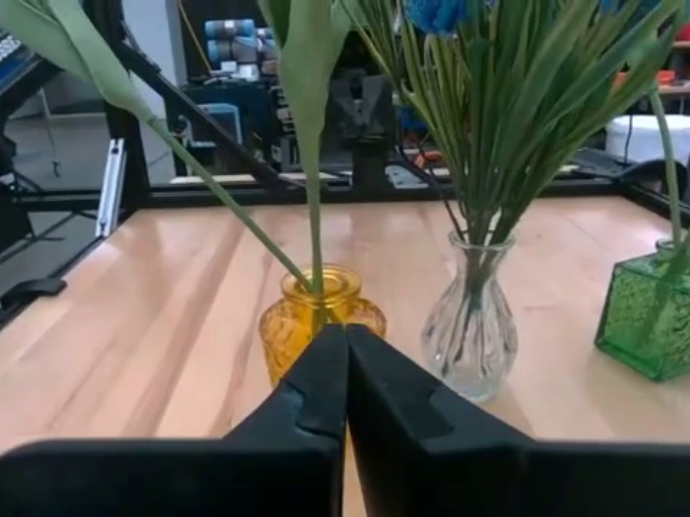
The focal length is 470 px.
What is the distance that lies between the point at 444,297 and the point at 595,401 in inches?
4.80

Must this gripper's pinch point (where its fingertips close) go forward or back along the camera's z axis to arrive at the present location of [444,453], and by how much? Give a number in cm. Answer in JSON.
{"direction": "back", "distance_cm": 5.6}

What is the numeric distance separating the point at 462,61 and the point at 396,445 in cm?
19.1

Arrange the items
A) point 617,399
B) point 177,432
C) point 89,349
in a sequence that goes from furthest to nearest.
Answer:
point 89,349 > point 617,399 > point 177,432

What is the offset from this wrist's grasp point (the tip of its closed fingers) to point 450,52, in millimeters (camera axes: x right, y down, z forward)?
(47, -112, 104)

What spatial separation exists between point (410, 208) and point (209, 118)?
0.317 m

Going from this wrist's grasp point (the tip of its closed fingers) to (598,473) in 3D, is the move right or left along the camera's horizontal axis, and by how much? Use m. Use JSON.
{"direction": "right", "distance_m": 0.019}

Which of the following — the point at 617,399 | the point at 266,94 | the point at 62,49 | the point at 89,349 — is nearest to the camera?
the point at 62,49

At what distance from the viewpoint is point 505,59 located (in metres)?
0.198

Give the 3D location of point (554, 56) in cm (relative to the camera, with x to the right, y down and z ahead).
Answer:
(7.7, -7.5, 17.8)

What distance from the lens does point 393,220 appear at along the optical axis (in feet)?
2.100

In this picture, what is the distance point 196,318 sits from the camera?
41.1cm

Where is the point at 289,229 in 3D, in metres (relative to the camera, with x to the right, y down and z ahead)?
(-0.075, -0.039, 0.615)

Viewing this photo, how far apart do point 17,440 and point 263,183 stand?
48.3 cm

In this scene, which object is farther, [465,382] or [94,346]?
[94,346]

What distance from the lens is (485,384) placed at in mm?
301

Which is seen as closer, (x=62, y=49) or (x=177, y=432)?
(x=62, y=49)

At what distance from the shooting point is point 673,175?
1.062 ft

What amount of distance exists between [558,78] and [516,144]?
0.034m

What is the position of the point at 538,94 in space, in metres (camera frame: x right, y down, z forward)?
(0.076, -0.066, 0.192)

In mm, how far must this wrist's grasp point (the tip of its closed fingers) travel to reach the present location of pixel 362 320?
162

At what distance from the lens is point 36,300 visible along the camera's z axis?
439 mm

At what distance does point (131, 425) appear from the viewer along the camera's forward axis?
0.289 m

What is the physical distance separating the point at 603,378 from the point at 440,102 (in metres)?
0.231

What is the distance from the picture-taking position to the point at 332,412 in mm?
64

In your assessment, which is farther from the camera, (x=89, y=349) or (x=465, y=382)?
(x=89, y=349)

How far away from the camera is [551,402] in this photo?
1.036 feet
